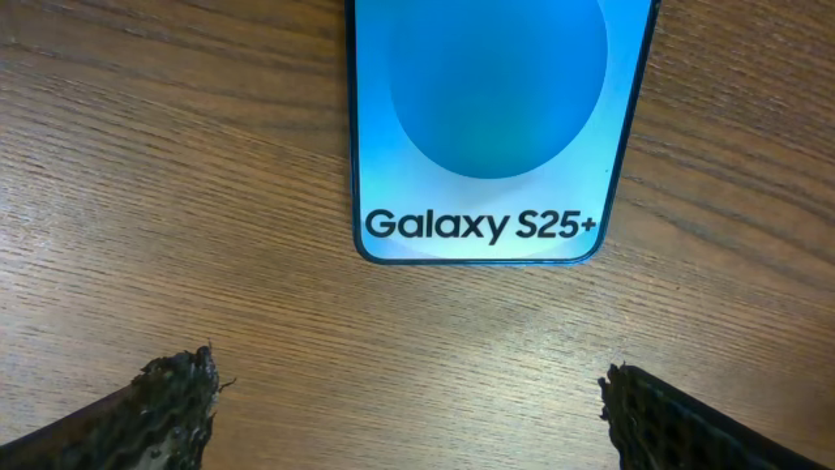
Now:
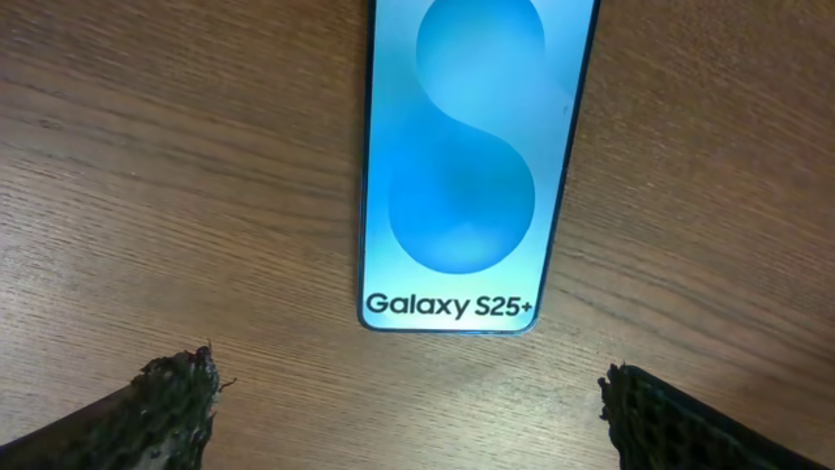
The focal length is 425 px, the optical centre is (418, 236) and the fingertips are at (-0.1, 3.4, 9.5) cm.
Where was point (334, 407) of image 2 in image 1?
[334, 365]
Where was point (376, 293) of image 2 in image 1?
[378, 209]
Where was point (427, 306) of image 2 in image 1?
[450, 226]
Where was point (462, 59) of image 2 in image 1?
out of view
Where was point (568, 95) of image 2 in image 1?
out of view
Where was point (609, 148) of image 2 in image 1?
out of view
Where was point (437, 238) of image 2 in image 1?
[460, 129]
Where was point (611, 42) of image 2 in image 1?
out of view
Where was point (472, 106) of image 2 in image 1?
out of view
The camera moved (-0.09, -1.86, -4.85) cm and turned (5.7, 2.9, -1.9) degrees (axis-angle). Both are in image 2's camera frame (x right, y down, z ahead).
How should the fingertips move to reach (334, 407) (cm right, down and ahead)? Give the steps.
Match in image 1: (334, 365)
Lens distortion: small
Without the rotation = (334, 365) rotated by (-5.7, -2.9, 1.9) degrees = (303, 411)
Disparity in x = 303 - 334 = -31 px
Pixels from centre = 303 - 418 = -115 px
Depth = (focal length * move right - pixels from centre * move ahead) / disparity = (425 * (-0.09) - (-115) * (-4.85)) / (-31) = (-38.25 - 557.75) / (-31) = -596 / (-31) = 19.2 cm
Right of the camera = (x - centre x) * depth / focal length = (334 - 418) * 19.2 / 425 = -3.8 cm
Down from the camera = (y - centre y) * depth / focal length = (407 - 236) * 19.2 / 425 = 7.7 cm
Offset = (right, down, depth) - fingertips = (-3.8, 7.7, 19.2) - (-0.1, 3.4, 9.5) = (-3.7, 4.3, 9.7) cm
Between the fingers? no
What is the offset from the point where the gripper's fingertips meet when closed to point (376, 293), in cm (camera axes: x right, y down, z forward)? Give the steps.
Match in image 1: (378, 209)
Lens distortion: small
Without the rotation = (378, 209) rotated by (-5.7, -2.9, 1.9) degrees = (356, 250)
Disparity in y = 250 - 293 = -43 px
Pixels from centre = 250 - 236 = 14 px
Depth = (focal length * move down - pixels from centre * move ahead) / disparity = (425 * (-1.86) - 14 * (-4.85)) / (-43) = (-790.5 - (-67.9)) / (-43) = -722.6 / (-43) = 16.8 cm
Right of the camera = (x - centre x) * depth / focal length = (376 - 418) * 16.8 / 425 = -1.7 cm
Down from the camera = (y - centre y) * depth / focal length = (293 - 236) * 16.8 / 425 = 2.3 cm
Offset = (right, down, depth) - fingertips = (-1.7, 2.3, 16.8) - (-0.1, 3.4, 9.5) = (-1.6, -1.1, 7.3) cm
Between the fingers? no
